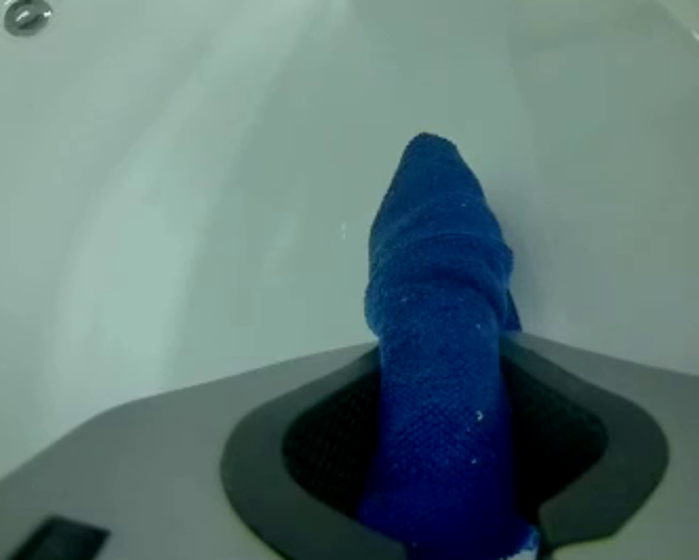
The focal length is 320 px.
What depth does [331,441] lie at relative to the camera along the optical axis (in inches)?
3.40

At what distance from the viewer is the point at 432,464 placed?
77 mm

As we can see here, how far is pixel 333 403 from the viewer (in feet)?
0.28

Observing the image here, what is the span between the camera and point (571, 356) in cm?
7.9

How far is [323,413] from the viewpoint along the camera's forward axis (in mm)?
81

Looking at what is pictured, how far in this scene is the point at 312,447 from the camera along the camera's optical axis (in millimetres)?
81

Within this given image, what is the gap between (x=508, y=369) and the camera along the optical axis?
0.09 metres

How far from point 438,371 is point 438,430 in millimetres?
15

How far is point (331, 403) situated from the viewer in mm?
83

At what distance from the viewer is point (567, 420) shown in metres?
0.07

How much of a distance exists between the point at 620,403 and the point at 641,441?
0.040 feet

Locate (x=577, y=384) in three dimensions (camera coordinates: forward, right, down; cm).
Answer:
(6.8, 5.4, 3.0)

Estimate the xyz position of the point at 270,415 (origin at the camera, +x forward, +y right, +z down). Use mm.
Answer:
(76, -18, 31)

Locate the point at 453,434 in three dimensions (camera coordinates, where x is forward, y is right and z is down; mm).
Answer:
(78, 24, 40)
